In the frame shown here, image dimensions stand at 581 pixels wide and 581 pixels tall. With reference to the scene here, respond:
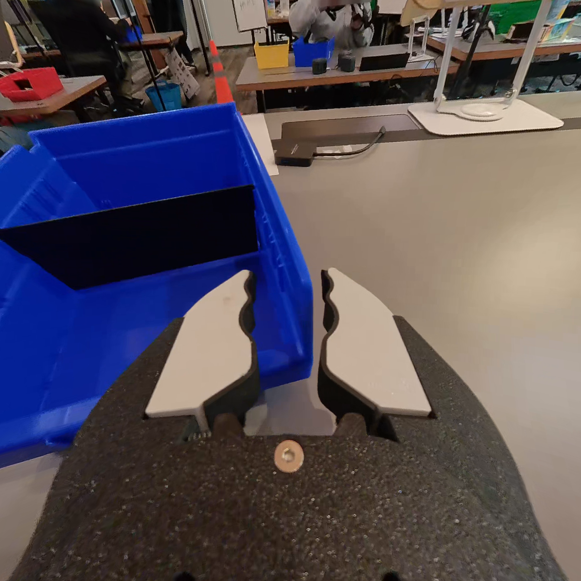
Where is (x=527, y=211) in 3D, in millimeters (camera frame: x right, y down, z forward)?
(278, -92, 286)

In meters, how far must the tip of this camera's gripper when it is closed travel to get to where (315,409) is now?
0.098

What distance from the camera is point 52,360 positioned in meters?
0.195

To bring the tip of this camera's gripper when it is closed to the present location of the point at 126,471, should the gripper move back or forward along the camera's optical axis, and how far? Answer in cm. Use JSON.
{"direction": "back", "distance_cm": 9.3}

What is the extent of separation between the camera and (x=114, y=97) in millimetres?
3080

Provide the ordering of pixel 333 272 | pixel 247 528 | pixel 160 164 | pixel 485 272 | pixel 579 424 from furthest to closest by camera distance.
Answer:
pixel 160 164, pixel 485 272, pixel 579 424, pixel 333 272, pixel 247 528

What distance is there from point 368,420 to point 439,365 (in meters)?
0.029

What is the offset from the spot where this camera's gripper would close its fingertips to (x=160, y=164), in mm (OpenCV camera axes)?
(-154, -140, 146)

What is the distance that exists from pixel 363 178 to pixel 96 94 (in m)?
5.186

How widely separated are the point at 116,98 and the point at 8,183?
423.0cm

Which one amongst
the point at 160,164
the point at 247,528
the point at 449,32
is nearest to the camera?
the point at 247,528

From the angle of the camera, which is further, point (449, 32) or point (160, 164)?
point (449, 32)

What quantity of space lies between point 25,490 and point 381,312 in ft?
0.774

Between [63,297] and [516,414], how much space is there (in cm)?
36.8

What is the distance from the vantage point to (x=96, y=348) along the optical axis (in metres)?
0.203

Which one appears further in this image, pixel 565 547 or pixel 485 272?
pixel 485 272

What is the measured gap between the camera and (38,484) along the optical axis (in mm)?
152

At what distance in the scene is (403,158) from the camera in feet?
1.260

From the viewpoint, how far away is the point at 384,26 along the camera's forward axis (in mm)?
2189

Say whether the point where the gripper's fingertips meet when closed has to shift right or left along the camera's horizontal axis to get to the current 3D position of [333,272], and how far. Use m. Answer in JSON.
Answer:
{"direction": "right", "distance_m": 0.022}

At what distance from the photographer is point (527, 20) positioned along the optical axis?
1.475m

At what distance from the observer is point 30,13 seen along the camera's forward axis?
7.827 feet

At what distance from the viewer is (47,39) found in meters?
2.844

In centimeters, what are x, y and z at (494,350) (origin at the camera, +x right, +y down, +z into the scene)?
(15.6, 4.6, 18.7)

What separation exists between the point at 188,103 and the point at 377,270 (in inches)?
180.91

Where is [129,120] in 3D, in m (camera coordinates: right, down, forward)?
(-0.168, -0.178, 0.255)

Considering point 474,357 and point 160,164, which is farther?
point 160,164
